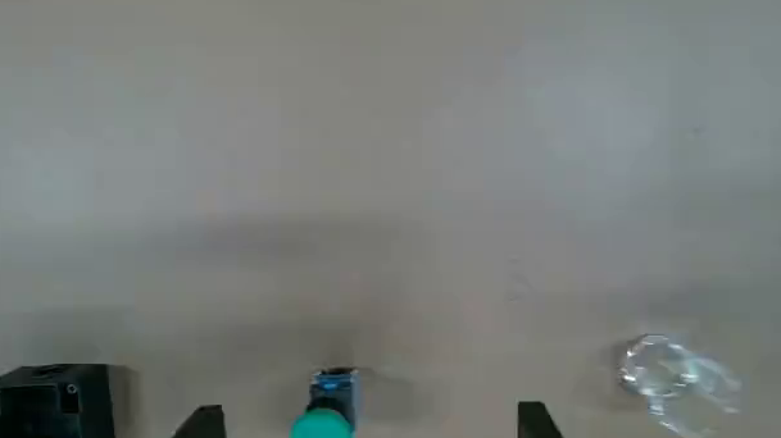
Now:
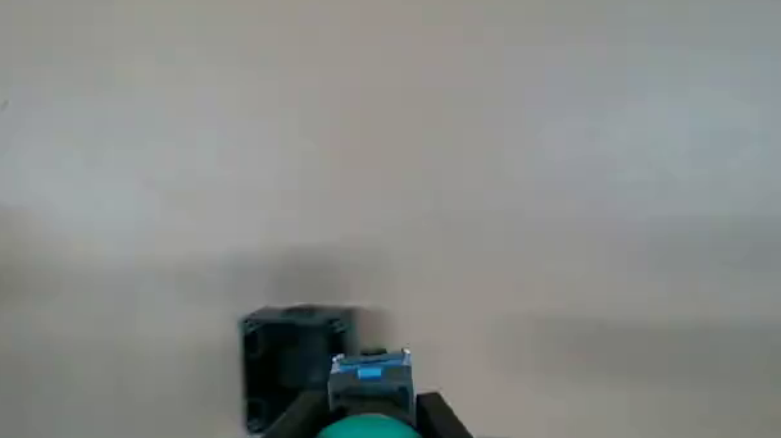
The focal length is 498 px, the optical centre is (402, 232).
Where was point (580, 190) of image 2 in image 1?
[288, 262]
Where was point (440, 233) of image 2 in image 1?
[170, 301]
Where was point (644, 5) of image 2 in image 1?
[335, 97]
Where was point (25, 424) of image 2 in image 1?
out of view
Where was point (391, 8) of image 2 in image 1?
[113, 96]
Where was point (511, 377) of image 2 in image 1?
[238, 426]
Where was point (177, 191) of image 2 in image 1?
out of view
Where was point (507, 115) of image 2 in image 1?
[221, 196]
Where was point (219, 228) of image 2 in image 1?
out of view
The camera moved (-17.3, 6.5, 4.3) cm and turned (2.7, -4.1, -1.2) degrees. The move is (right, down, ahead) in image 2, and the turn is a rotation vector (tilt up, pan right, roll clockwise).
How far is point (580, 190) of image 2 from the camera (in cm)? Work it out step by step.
Same point in image 1: (288, 262)
Lens distortion: small
Corrected for the turn = (288, 262) rotated by (-2.7, 4.1, 1.2) degrees = (324, 283)
Parallax in x = 324 - 580 = -256 px
Pixels from centre = 324 - 402 = -78 px
Depth = (focal length · move right - pixels from centre · move ahead) / parallax = (498 · (-17.3) - (-78) · 4.3) / (-256) = (-8615.4 - (-335.4)) / (-256) = -8280 / (-256) = 32.3 cm
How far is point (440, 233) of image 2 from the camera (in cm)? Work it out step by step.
Same point in image 1: (170, 301)
Lens distortion: small
Corrected for the turn = (170, 301) rotated by (-2.7, 4.1, 1.2) degrees = (209, 318)
Parallax in x = 209 - 440 = -231 px
Pixels from centre = 209 - 402 = -193 px
Depth = (focal length · move right - pixels from centre · move ahead) / parallax = (498 · (-17.3) - (-193) · 4.3) / (-231) = (-8615.4 - (-829.9)) / (-231) = -7785.5 / (-231) = 33.7 cm
